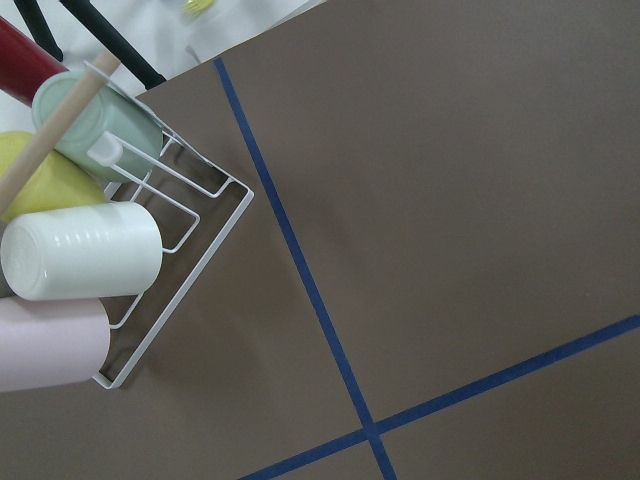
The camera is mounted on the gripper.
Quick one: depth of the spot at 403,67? 0.448 m
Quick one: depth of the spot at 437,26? 0.450 m
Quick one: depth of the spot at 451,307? 0.396 m
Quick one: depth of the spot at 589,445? 0.357 m
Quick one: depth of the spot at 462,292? 0.397 m
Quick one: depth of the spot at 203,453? 0.410 m
